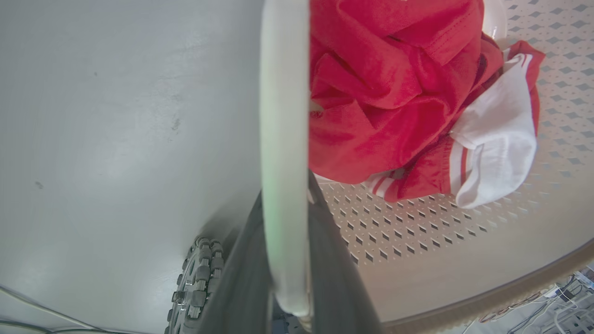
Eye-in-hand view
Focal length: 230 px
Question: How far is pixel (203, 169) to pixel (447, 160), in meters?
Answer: 0.33 m

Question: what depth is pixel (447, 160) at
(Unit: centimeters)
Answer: 21 cm

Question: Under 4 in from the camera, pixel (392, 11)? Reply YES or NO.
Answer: NO

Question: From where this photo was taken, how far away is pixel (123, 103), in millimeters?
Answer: 295 mm

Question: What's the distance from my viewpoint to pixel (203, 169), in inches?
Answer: 14 in

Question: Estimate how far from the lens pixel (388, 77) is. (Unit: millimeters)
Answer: 178 mm

